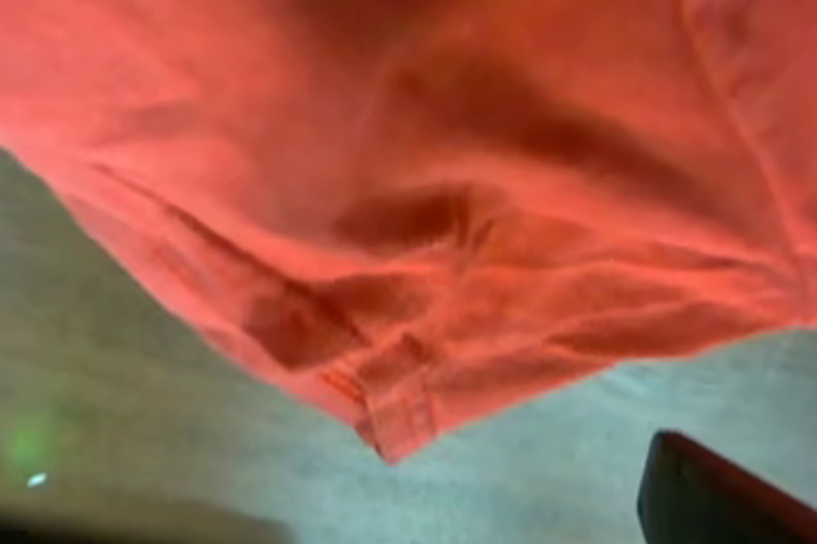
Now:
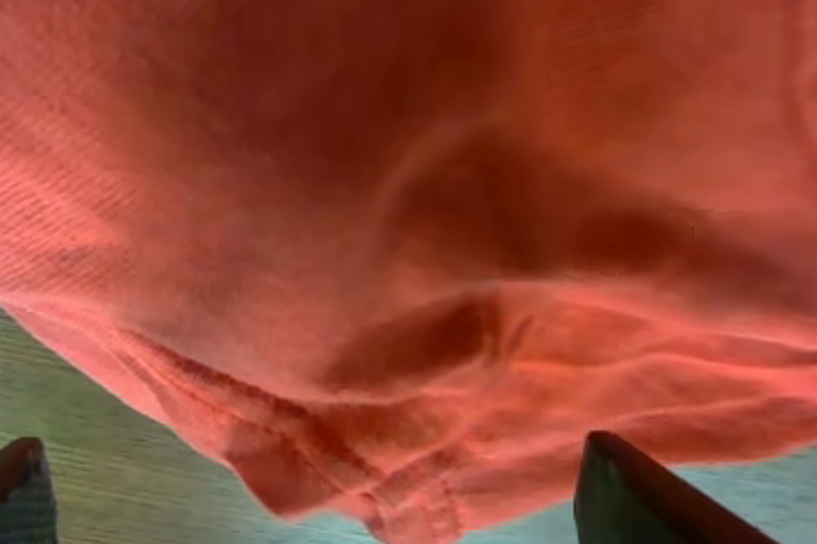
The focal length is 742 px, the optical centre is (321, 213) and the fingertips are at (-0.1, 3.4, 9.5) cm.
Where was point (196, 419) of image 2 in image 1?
[221, 295]
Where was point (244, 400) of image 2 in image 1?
[262, 278]
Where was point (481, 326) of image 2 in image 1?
[451, 213]
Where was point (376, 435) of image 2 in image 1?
[368, 309]
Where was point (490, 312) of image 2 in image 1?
[460, 206]
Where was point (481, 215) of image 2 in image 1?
[451, 108]
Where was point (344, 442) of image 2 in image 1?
[343, 315]
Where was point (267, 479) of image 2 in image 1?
[279, 345]
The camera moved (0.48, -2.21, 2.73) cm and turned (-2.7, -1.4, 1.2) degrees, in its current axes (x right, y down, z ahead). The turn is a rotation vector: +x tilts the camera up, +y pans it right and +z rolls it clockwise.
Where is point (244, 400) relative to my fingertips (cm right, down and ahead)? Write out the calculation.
Match in image 1: (262, 278)
Lens distortion: small
With the camera's turn undone = (262, 278) rotated by (2.7, 1.4, -1.2) degrees = (281, 244)
Disparity in y = 244 - 400 = -156 px
Pixels from centre = 244 - 213 = 31 px
Depth = (focal length * move down - pixels from centre * move ahead) / disparity = (742 * (-2.21) - 31 * 2.73) / (-156) = (-1639.82 - 84.63) / (-156) = -1724.45 / (-156) = 11.1 cm
Right of the camera = (x - centre x) * depth / focal length = (244 - 321) * 11.1 / 742 = -1.2 cm
Down from the camera = (y - centre y) * depth / focal length = (400 - 213) * 11.1 / 742 = 2.8 cm
From the fingertips = (right, down, depth) - fingertips = (-1.2, 2.8, 11.1) - (-0.1, 3.4, 9.5) = (-1.1, -0.6, 1.6) cm
Is that point where the fingertips would close? no
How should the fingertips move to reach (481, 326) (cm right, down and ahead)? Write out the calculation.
Match in image 1: (451, 213)
Lens distortion: small
With the camera's turn undone = (451, 213) rotated by (2.7, 1.4, -1.2) degrees = (470, 175)
Disparity in y = 175 - 326 = -151 px
Pixels from centre = 175 - 213 = -38 px
Depth = (focal length * move down - pixels from centre * move ahead) / disparity = (742 * (-2.21) - (-38) * 2.73) / (-151) = (-1639.82 - (-103.74)) / (-151) = -1536.08 / (-151) = 10.2 cm
Right of the camera = (x - centre x) * depth / focal length = (481 - 321) * 10.2 / 742 = 2.2 cm
Down from the camera = (y - centre y) * depth / focal length = (326 - 213) * 10.2 / 742 = 1.6 cm
From the fingertips = (right, down, depth) - fingertips = (2.2, 1.6, 10.2) - (-0.1, 3.4, 9.5) = (2.3, -1.8, 0.7) cm
Is that point where the fingertips would close? maybe
